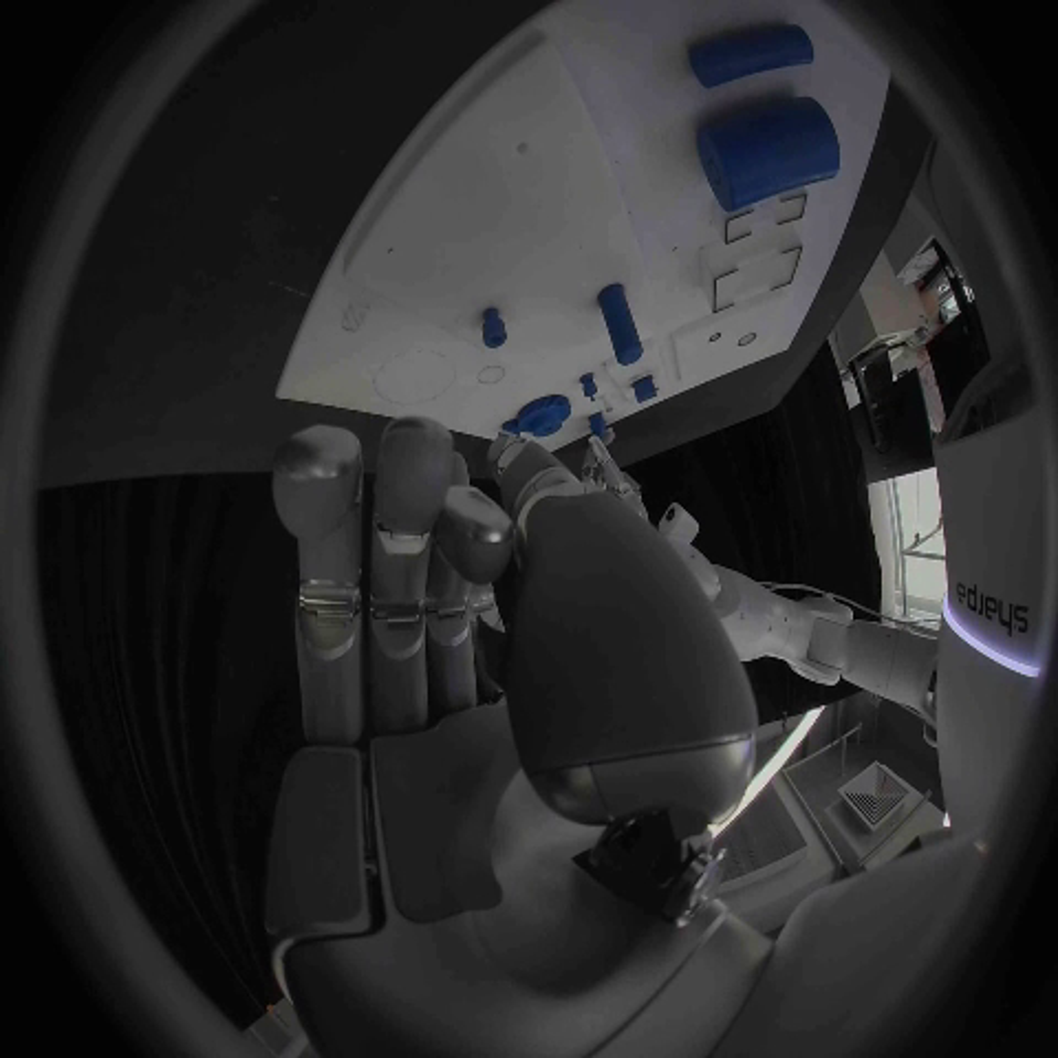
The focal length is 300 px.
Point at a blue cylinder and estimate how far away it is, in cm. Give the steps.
Pixel: (627, 342)
Endpoints: (609, 288), (631, 362)
Apparent size = √((631 - 609)² + (362 - 288)²) = 77 px
Physical size ≈ 3.8 cm
Distance = focal length · physical size / apparent size = 300 · 3.8 / 77 = 14.8 cm
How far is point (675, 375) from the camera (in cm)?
30.2
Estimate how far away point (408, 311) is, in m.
0.143
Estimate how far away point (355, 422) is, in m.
0.232
